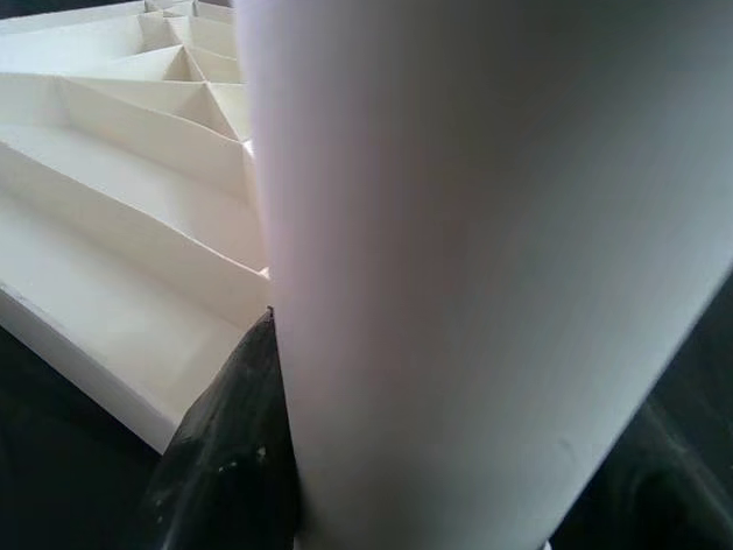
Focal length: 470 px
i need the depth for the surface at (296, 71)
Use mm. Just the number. 44
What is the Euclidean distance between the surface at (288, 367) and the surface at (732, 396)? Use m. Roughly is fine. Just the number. 0.21
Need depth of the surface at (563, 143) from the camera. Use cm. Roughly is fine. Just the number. 4
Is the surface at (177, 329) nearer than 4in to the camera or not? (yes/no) no
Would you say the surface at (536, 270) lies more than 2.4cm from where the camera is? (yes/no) yes
